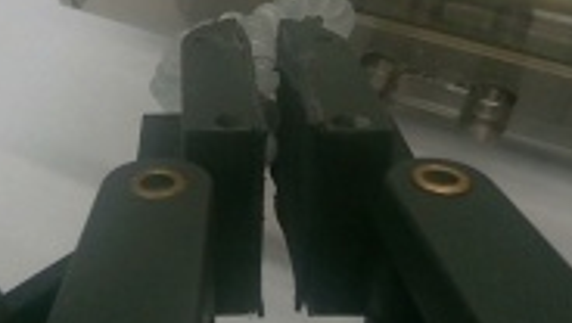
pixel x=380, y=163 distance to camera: 8.4 cm
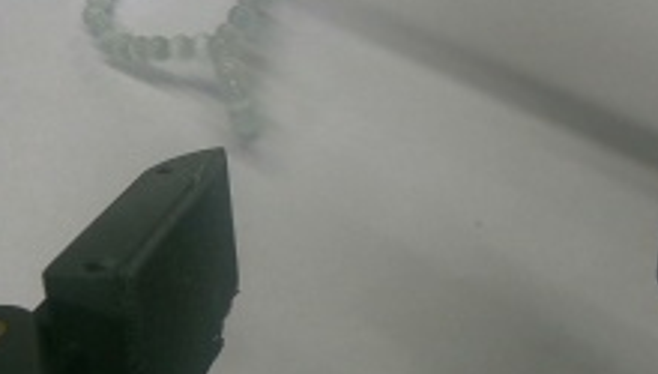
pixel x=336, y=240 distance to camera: 13.9 cm
